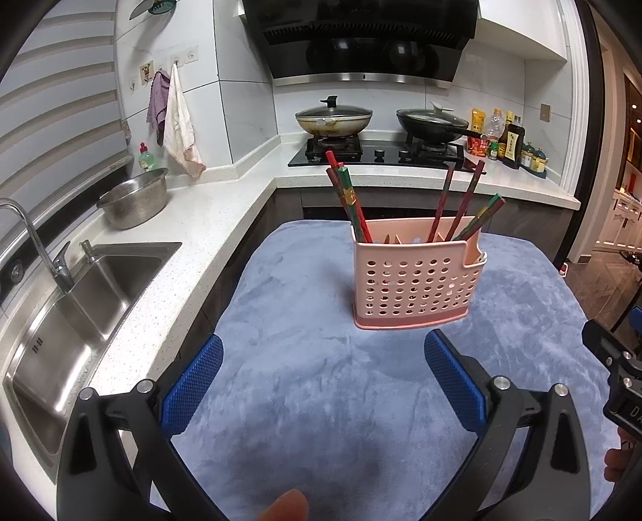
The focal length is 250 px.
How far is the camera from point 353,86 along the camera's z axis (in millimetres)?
1010

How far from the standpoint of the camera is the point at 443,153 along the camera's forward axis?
2.894 ft

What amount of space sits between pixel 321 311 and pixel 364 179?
1.673 feet

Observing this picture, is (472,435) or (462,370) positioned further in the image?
(472,435)

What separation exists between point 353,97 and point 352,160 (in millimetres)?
508

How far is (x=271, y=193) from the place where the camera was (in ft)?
2.430

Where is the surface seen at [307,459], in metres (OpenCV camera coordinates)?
(-0.015, 0.216, 0.203)

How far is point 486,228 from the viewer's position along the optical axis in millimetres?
792

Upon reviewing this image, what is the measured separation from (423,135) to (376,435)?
1004 mm

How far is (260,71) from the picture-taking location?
86.6cm

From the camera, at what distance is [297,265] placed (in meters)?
0.478

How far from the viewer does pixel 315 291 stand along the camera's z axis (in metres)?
0.418

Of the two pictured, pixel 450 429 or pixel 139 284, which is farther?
pixel 139 284

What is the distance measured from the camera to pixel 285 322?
0.367 m

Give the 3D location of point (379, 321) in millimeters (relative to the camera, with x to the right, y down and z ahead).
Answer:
(83, 88, 338)

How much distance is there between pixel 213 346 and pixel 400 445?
9.50 inches

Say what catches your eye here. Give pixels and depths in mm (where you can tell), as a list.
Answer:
- blue-grey cloth (321, 401): 262 mm
- steel sink (92, 289)
- metal bowl (135, 198): 539 mm
- pink perforated utensil basket (417, 289): 298 mm

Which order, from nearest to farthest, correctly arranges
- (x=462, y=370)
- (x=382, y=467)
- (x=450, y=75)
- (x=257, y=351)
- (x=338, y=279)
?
(x=462, y=370)
(x=382, y=467)
(x=257, y=351)
(x=338, y=279)
(x=450, y=75)
